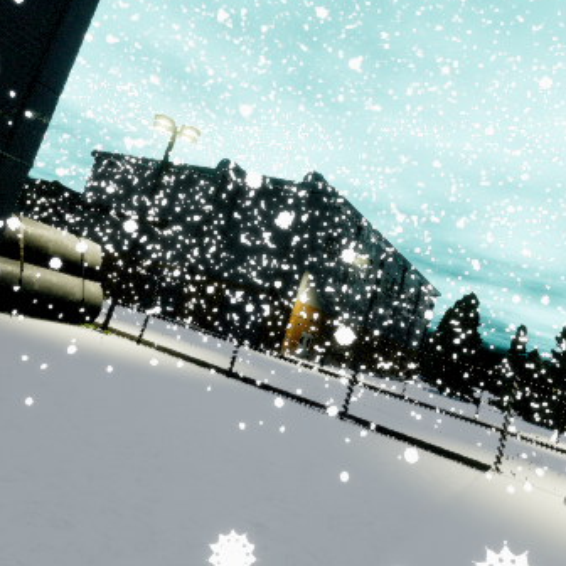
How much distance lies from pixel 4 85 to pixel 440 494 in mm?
16476

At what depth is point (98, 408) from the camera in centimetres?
1091

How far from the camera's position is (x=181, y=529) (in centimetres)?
647

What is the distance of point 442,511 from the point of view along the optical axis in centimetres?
1017

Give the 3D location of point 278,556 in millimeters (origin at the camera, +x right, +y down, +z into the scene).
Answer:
(-24, 3085, 6529)

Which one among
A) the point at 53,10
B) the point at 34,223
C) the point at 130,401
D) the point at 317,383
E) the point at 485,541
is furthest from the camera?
the point at 317,383

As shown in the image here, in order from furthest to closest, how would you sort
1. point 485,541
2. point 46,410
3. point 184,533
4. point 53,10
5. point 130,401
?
point 53,10
point 130,401
point 46,410
point 485,541
point 184,533

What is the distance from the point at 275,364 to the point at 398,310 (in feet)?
135

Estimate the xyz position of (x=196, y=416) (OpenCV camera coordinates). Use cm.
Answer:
(-194, 297, 1278)

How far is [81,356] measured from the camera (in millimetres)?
16514

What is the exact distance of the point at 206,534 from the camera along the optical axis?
21.5 feet

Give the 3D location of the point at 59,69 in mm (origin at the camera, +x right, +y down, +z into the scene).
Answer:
(-7248, -7033, 17372)

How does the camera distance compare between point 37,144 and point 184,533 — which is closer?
point 184,533

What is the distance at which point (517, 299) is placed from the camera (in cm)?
1015

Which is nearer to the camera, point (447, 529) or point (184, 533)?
point (184, 533)

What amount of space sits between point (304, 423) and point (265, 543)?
377 inches

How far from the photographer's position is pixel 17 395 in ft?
33.4

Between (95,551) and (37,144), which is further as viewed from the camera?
(37,144)

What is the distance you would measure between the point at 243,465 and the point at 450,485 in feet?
20.6

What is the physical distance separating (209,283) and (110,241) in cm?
1470

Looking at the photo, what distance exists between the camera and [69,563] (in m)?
5.11

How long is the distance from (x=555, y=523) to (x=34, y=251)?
66.2 feet

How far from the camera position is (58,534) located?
5544mm
